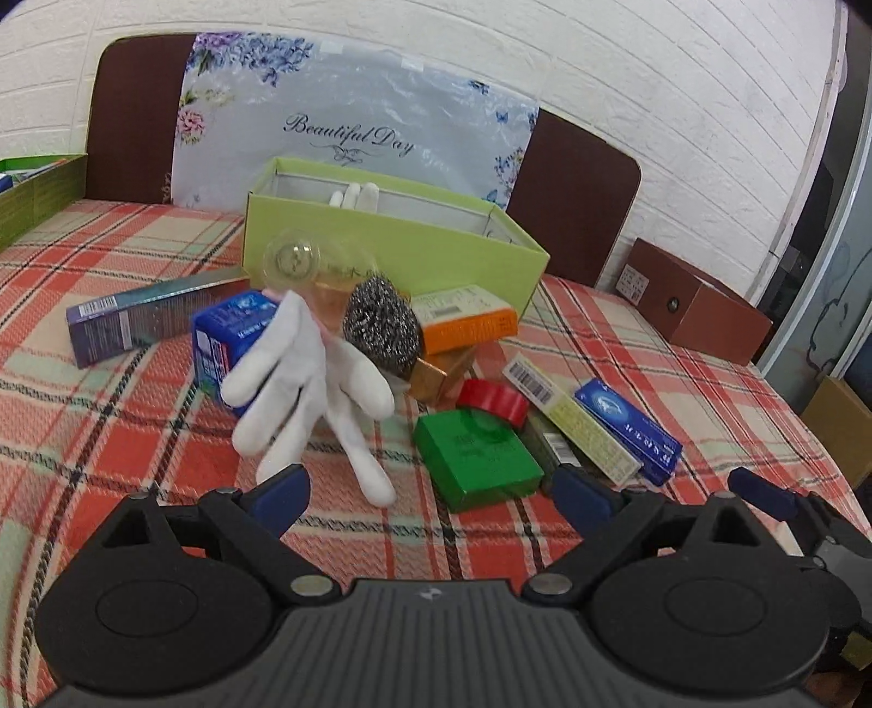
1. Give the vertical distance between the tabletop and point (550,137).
About 19.9 centimetres.
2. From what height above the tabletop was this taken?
About 17.4 centimetres.
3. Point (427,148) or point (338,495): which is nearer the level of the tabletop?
Point (338,495).
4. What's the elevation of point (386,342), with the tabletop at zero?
About 4.0 centimetres.
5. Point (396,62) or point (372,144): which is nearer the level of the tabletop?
Point (372,144).
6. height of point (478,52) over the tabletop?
About 28.3 centimetres.
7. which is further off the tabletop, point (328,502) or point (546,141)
Point (546,141).
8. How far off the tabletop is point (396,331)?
About 4.7 centimetres.
